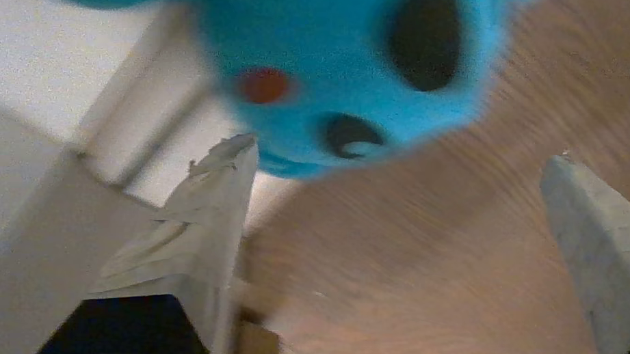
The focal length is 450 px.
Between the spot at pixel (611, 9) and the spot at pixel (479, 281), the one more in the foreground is the spot at pixel (611, 9).
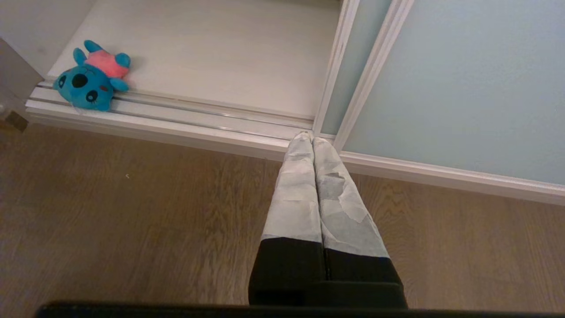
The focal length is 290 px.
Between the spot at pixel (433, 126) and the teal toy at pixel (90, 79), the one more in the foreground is the spot at pixel (433, 126).
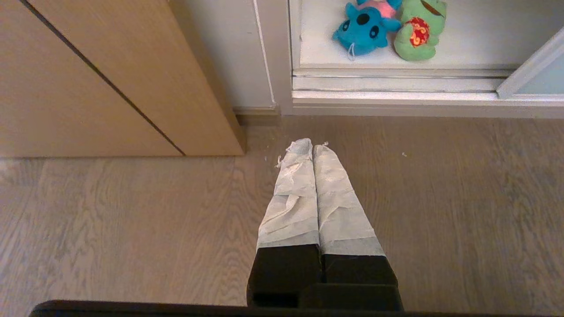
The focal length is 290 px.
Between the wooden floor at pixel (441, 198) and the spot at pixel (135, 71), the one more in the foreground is the spot at pixel (135, 71).
